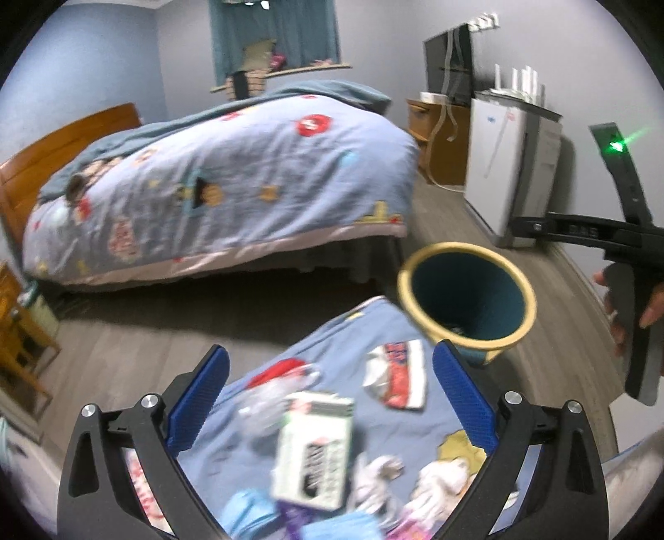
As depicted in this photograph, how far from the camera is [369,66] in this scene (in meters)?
2.088

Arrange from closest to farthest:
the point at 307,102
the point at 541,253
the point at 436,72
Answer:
1. the point at 307,102
2. the point at 541,253
3. the point at 436,72

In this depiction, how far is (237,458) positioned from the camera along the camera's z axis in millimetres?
251

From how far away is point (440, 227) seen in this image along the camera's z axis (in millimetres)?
1021

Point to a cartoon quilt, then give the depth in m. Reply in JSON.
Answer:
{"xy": [216, 187], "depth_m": 0.523}

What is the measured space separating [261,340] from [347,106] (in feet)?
2.148

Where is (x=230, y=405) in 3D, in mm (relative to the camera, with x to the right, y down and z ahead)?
(-140, 180, 297)

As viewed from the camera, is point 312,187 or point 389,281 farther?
point 389,281

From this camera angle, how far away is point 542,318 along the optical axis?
0.601 meters

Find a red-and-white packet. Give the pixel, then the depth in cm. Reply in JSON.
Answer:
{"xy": [399, 374], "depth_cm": 31.0}

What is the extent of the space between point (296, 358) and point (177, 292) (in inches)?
28.32

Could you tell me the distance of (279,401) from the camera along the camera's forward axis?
27.3 cm

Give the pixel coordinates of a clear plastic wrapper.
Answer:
(270, 399)

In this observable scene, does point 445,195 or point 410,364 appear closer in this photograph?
point 410,364

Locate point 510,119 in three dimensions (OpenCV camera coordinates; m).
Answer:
(0.618, -0.535, 0.599)

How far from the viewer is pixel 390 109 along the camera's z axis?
244.8 centimetres

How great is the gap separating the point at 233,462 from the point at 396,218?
1.450ft

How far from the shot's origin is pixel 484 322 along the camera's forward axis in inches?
20.28

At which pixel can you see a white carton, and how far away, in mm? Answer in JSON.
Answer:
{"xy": [316, 451], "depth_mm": 216}

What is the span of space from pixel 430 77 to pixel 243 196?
1733 mm

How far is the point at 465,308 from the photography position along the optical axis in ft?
1.793
